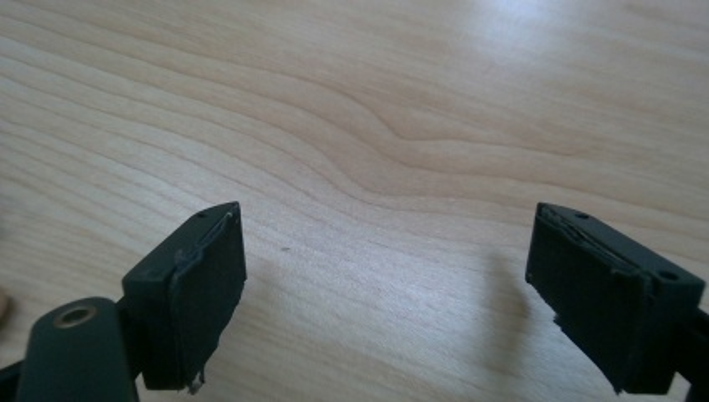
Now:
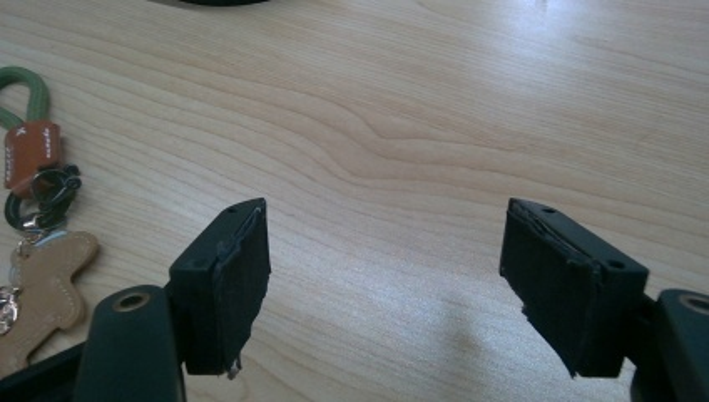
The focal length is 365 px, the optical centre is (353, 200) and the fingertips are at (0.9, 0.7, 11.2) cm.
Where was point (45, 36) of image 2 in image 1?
out of view
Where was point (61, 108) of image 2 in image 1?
out of view
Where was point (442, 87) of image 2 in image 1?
[473, 71]
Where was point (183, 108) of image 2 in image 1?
[133, 97]
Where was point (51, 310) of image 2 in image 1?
out of view
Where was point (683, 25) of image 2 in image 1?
out of view
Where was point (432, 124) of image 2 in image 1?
[465, 120]
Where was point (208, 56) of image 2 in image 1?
[166, 26]
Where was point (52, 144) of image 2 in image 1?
out of view
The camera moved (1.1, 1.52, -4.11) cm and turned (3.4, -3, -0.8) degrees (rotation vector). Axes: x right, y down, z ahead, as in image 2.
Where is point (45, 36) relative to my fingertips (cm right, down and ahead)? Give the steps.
Match in image 1: out of view, so can't triangulate
Depth by eye ≈ 22.9 cm
Right of the camera ≈ -19.5 cm
Down from the camera ≈ -10.4 cm
Offset = (right, down, depth) - fingertips = (-19.5, -10.4, 22.9) - (0.9, 0.7, 11.2) = (-20.4, -11.1, 11.7) cm
Between the fingers? no
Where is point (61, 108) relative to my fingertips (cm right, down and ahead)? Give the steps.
Match in image 1: out of view, so can't triangulate
Depth by eye ≈ 19.5 cm
Right of the camera ≈ -15.8 cm
Down from the camera ≈ -5.0 cm
Offset = (right, down, depth) - fingertips = (-15.8, -5.0, 19.5) - (0.9, 0.7, 11.2) = (-16.7, -5.7, 8.3) cm
Between the fingers? no
